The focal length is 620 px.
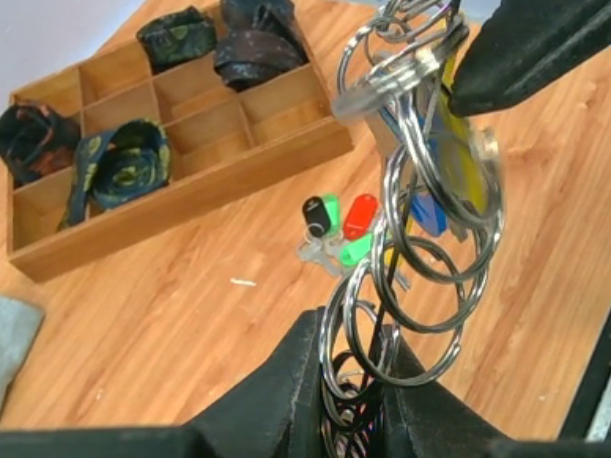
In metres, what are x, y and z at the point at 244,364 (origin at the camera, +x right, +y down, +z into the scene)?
(-0.050, 0.113, 0.515)

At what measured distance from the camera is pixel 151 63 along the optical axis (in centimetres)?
70.9

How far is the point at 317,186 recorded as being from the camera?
60.3 centimetres

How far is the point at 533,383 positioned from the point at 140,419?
31.6 centimetres

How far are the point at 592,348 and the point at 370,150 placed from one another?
0.28 meters

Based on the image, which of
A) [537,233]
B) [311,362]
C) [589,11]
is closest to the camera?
[589,11]

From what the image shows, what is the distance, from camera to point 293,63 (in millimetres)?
639

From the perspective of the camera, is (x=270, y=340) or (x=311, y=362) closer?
(x=311, y=362)

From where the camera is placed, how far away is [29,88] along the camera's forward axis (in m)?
0.76

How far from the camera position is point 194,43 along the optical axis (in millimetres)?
686

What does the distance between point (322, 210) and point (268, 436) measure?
1.644 ft

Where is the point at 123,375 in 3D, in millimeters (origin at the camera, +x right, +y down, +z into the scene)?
(-158, 128, 544)

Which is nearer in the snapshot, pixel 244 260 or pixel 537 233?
pixel 537 233

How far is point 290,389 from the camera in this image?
0.315 ft

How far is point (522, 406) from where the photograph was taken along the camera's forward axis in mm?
427

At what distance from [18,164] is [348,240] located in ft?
1.15

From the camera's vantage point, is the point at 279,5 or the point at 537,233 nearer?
the point at 537,233

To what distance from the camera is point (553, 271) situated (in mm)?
479

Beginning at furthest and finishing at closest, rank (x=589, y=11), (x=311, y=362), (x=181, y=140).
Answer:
1. (x=181, y=140)
2. (x=311, y=362)
3. (x=589, y=11)

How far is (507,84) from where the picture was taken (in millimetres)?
83

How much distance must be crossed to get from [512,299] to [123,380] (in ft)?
1.11

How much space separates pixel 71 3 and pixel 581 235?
68.4 cm

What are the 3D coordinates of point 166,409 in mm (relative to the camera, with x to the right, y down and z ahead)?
(-115, 150, 512)
